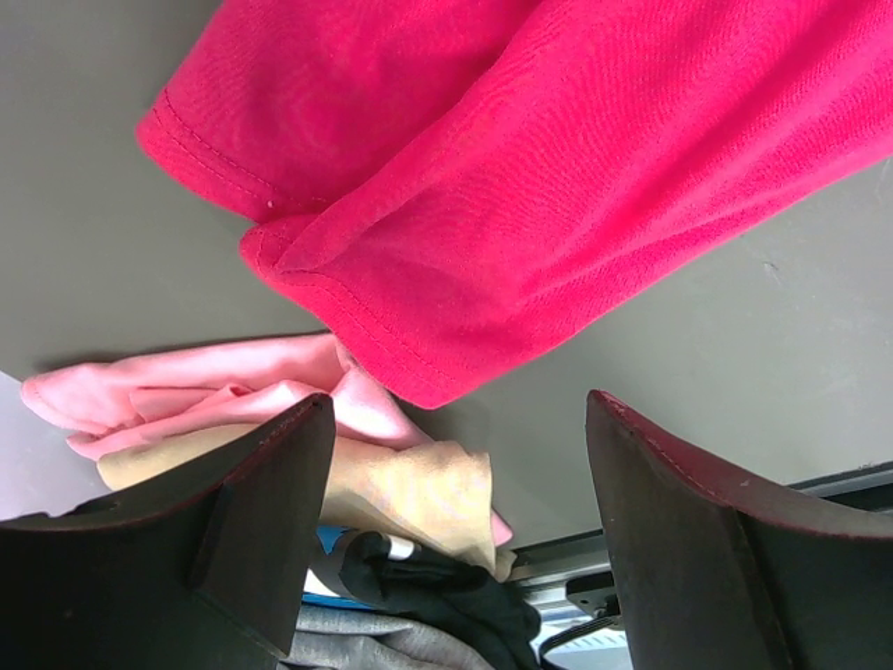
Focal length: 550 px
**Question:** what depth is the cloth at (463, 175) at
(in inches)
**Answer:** 6.1

